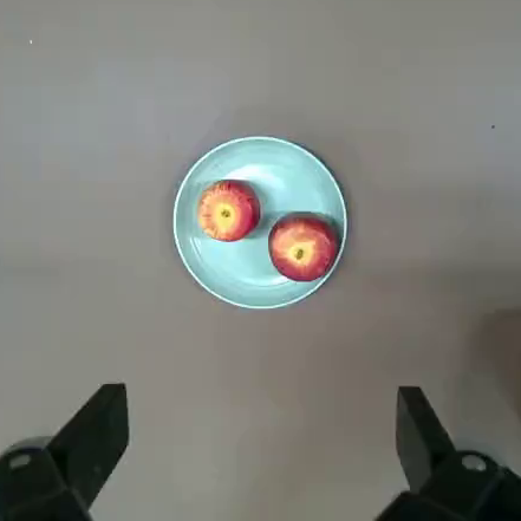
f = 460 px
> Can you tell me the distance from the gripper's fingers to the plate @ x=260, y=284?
397 mm.
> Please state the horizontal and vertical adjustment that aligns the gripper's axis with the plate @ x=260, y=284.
33 mm left, then 48 mm down.
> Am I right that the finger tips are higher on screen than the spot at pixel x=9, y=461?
Yes.
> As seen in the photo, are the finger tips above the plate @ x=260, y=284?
No.
